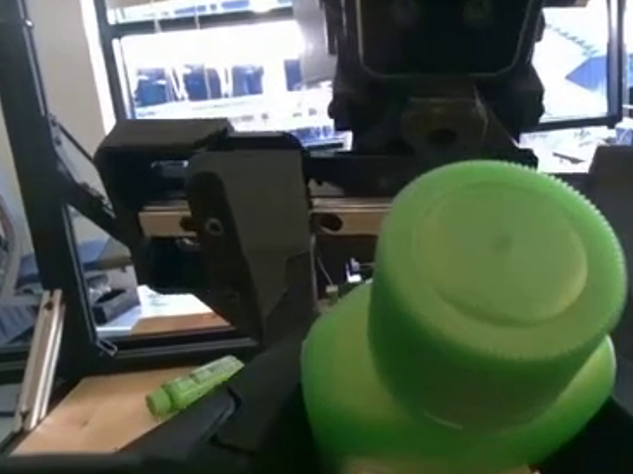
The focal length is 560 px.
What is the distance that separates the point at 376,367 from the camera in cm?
6.4

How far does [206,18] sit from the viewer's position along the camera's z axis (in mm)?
3081

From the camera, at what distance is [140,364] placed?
66.8 centimetres

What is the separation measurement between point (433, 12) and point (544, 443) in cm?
11.1

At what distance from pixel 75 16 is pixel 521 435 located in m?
3.282

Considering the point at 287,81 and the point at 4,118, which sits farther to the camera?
the point at 287,81

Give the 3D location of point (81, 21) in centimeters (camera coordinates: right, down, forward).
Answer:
(-115.8, -107.7, 290.4)

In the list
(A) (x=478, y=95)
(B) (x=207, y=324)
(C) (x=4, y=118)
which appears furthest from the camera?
(B) (x=207, y=324)

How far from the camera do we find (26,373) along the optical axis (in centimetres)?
59.8

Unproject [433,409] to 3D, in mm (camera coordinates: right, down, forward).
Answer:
(13, 19, 60)

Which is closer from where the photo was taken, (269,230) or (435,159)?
(269,230)

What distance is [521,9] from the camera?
0.136 meters

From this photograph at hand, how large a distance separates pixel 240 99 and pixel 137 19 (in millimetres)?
667

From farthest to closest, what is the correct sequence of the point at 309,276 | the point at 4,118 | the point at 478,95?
1. the point at 4,118
2. the point at 478,95
3. the point at 309,276

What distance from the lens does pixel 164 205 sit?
161 mm

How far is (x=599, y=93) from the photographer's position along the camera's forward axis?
328.1 centimetres

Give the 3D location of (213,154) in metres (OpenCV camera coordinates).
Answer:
(-0.025, -0.020, 0.139)

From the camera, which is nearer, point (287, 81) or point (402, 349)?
point (402, 349)

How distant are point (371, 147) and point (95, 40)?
321.0cm

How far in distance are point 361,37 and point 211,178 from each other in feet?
0.178

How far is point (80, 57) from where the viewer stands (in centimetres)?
294.6

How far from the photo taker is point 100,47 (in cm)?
304.7

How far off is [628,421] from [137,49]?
11.169 feet
